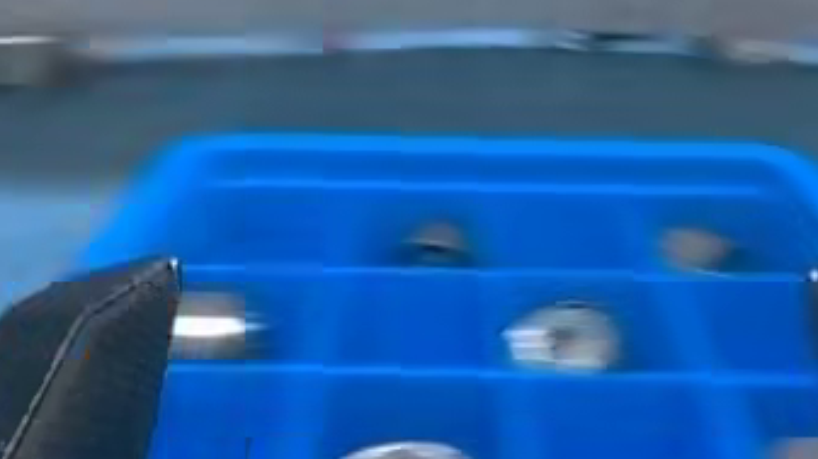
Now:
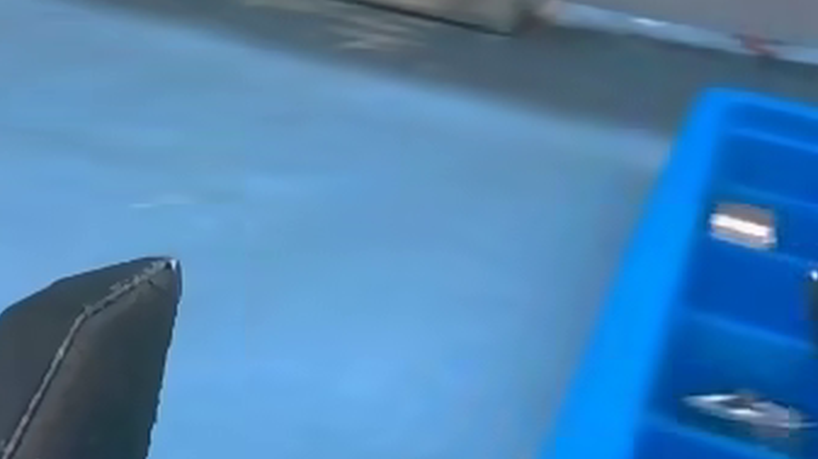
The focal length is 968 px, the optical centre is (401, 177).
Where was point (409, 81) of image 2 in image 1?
out of view
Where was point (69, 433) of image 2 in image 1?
on the gripper
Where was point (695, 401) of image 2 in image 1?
out of view
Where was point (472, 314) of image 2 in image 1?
out of view
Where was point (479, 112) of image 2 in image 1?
out of view
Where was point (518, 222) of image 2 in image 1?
out of view
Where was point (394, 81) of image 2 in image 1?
out of view
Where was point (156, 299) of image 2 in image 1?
on the gripper
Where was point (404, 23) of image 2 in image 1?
out of view
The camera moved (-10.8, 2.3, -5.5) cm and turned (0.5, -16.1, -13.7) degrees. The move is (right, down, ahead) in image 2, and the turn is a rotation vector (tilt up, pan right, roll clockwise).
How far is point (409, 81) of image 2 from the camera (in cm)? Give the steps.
Match in image 1: out of view, so can't triangulate
Estimated depth ≈ 56.6 cm
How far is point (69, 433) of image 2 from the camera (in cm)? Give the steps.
Match in image 1: it moves with the camera, so can't triangulate
Estimated depth ≈ 7.4 cm
